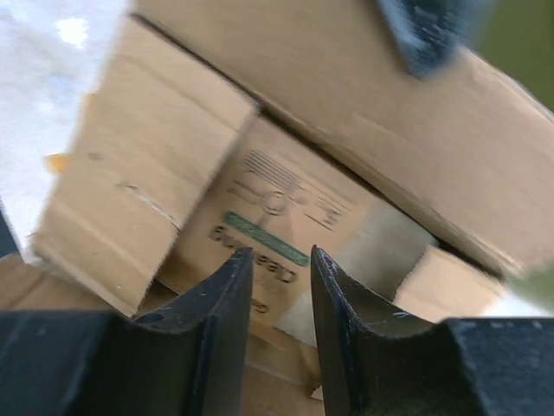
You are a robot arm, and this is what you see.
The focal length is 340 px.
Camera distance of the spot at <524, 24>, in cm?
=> ~18.8 centimeters
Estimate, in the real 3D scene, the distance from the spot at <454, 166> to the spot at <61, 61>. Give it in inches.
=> ~10.8 inches
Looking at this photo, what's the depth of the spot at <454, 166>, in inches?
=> ~4.7 inches
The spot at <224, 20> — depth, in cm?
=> ~10.6 centimeters
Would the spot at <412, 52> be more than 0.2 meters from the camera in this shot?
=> Nope
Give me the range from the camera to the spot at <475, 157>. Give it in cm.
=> ~11.6 centimeters
